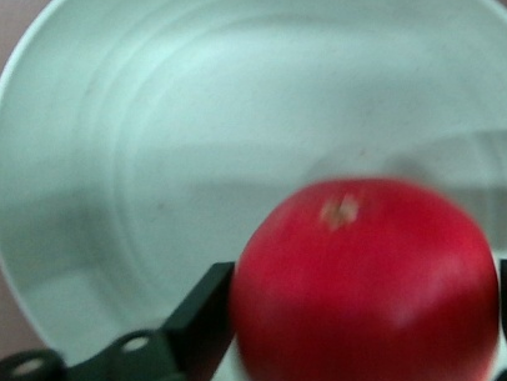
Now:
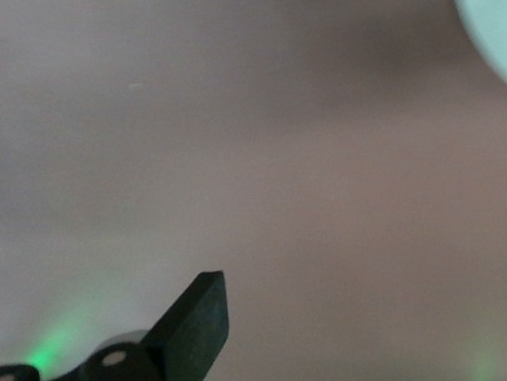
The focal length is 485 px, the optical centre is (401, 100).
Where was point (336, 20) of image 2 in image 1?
out of view
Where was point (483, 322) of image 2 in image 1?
out of view
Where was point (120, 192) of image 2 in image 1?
out of view
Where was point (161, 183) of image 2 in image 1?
out of view
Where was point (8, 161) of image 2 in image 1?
out of view
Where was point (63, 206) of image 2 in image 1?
out of view
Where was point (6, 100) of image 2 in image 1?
out of view
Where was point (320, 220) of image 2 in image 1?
out of view
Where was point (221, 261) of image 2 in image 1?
out of view
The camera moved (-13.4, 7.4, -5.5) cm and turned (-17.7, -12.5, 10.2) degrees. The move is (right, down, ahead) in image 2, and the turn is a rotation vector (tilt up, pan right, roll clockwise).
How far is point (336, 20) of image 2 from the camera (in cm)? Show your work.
Same point in image 1: out of view, so can't triangulate
Estimated depth ≈ 32.8 cm
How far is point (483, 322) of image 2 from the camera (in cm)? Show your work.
Same point in image 1: out of view, so can't triangulate
Estimated depth ≈ 50.3 cm
